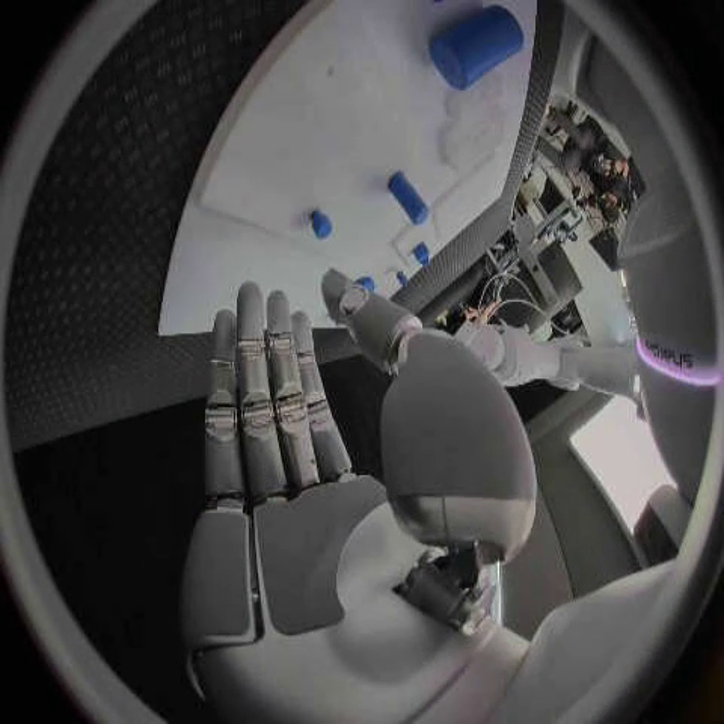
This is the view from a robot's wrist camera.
**Is the surface at x=287, y=213 less than 58 mm away from where the picture was taken?**
No

**Could you estimate how far the surface at x=273, y=234 is from the camera? Reply in plain English.**
I'd estimate 133 mm.

**How much farther off is the surface at x=430, y=172 than the surface at x=217, y=214? Reply in plain English.**
It's 74 mm deeper.

**Which sits closer to the camera, the surface at x=382, y=192 or the surface at x=243, y=202, in this frame? Reply in plain English.**
Pretty sure it's the surface at x=243, y=202.

